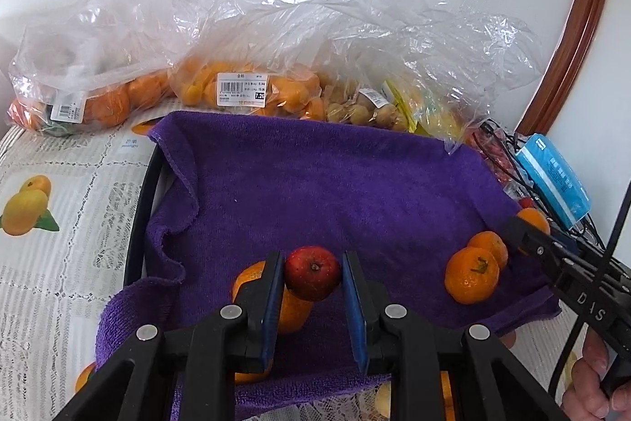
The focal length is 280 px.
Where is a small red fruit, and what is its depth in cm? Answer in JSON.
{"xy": [312, 273], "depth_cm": 10.7}
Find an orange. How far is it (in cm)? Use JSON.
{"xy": [471, 273], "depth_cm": 16.6}
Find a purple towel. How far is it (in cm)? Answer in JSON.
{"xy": [257, 184], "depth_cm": 22.1}
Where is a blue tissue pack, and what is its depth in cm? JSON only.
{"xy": [544, 156], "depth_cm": 32.0}
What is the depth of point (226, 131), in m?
0.225
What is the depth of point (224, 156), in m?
0.228
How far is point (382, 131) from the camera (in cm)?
27.0
